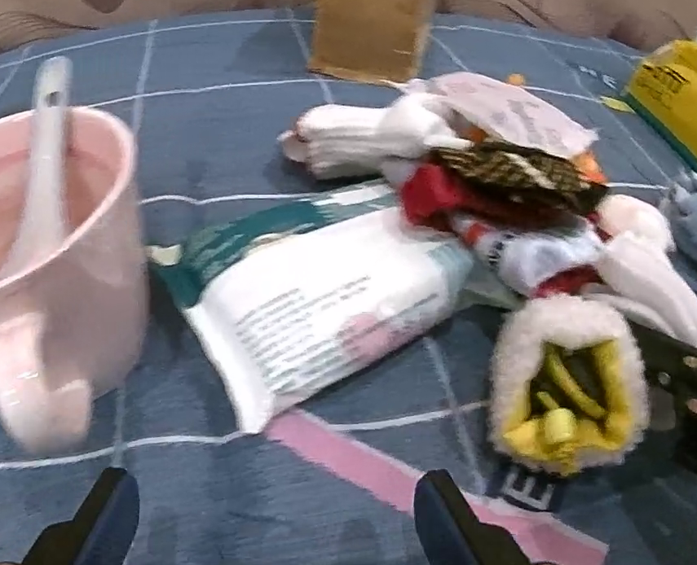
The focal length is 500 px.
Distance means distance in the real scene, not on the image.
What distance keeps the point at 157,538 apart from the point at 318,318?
87 millimetres

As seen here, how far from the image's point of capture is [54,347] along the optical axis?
0.125m

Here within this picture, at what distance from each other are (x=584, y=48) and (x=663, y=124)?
0.161m

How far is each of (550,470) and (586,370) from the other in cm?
3.4

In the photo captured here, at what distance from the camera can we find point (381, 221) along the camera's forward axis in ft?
0.628

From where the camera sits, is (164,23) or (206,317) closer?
(206,317)

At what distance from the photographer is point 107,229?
12.2cm

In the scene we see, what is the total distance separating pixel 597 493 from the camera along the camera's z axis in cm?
15.7

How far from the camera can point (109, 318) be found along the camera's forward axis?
0.467 ft

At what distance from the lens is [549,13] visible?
0.497 m

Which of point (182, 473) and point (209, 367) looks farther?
point (209, 367)

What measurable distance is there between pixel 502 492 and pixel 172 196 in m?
0.195

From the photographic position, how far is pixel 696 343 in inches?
5.95

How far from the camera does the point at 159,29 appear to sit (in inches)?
15.09

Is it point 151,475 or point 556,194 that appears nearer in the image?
point 151,475

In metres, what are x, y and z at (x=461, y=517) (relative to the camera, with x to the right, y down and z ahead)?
(0.024, 0.045, 0.090)

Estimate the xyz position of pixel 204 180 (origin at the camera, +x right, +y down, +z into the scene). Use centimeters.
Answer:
(-7.3, -5.4, 24.8)

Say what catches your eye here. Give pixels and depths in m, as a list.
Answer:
- pink mug (16, 283): 0.102 m
- white spoon (42, 159): 0.152 m
